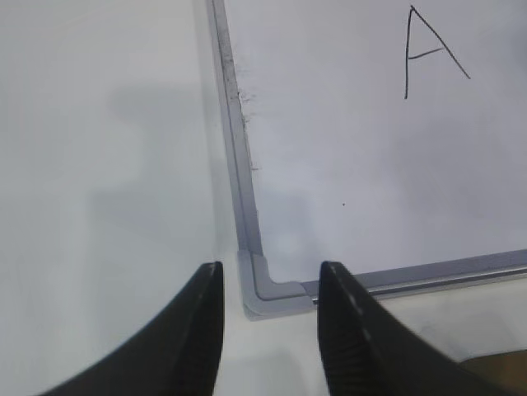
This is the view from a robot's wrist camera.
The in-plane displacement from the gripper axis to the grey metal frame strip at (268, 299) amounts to 1 millimeter to the left and 102 millimeters down.
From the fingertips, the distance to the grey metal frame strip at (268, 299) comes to 172 millimeters.
